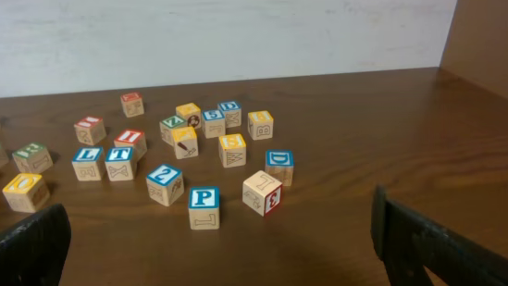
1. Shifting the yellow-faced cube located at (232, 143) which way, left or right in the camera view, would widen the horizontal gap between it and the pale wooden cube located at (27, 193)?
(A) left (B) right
B
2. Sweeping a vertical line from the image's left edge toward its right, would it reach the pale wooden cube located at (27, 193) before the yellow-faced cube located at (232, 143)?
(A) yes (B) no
A
